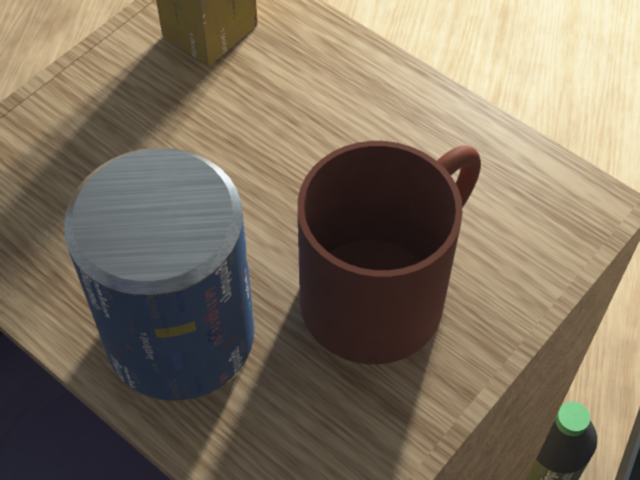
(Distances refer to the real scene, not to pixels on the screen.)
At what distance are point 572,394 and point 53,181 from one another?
764 mm

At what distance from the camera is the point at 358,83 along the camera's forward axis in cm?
61.9

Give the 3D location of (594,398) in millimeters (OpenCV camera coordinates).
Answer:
(306, 177, 1176)

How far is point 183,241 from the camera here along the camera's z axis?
428 mm

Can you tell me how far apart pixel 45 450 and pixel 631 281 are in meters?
0.82

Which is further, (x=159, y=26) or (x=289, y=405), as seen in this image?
(x=159, y=26)

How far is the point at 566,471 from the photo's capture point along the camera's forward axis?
1.03 metres

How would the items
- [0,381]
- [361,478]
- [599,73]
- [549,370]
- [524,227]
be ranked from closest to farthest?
[361,478] → [524,227] → [549,370] → [0,381] → [599,73]

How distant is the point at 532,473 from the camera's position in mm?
1063

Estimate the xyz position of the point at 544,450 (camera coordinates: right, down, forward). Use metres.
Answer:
(0.217, 0.204, 1.020)

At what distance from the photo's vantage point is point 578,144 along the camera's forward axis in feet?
4.50

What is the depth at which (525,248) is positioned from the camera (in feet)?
1.83

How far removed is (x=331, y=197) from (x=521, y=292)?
114 millimetres

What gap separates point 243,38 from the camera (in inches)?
25.14

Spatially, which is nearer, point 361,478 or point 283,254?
point 361,478

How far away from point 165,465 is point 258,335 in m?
0.08

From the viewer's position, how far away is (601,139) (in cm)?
137.6
